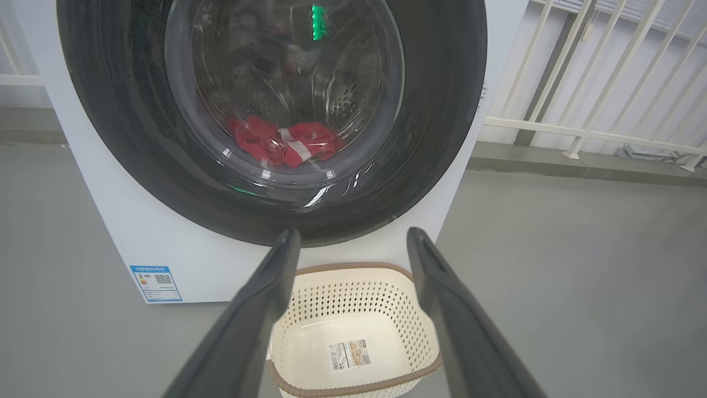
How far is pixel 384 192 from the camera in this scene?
42.6 centimetres

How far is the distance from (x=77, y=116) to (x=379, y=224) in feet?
1.422

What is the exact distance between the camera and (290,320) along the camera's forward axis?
21.02 inches

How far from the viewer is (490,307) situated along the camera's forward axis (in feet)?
2.309

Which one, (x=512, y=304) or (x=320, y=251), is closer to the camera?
(x=320, y=251)

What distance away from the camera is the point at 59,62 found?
0.939 ft

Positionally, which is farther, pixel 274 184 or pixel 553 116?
pixel 553 116

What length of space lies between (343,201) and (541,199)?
126.4 cm

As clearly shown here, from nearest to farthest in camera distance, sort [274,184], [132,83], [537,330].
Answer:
[132,83] → [274,184] → [537,330]

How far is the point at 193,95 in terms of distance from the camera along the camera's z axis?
0.359m

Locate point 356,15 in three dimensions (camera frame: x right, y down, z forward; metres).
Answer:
(0.004, -0.255, 0.342)

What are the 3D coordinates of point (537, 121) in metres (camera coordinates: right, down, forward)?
(0.948, -0.472, 1.368)

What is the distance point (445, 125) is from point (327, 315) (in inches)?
17.59

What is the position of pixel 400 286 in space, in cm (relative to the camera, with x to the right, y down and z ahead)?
(9.7, 15.3, 56.0)

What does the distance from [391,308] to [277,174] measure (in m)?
0.373

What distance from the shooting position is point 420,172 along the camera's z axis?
402 mm

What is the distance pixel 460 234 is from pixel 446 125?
65.7cm

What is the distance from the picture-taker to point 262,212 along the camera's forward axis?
0.435 metres

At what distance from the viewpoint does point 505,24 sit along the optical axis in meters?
0.319

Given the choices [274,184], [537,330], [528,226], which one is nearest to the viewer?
[274,184]

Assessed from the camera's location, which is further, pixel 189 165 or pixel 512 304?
pixel 512 304

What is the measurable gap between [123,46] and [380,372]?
619mm

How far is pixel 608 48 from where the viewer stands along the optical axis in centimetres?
114.7
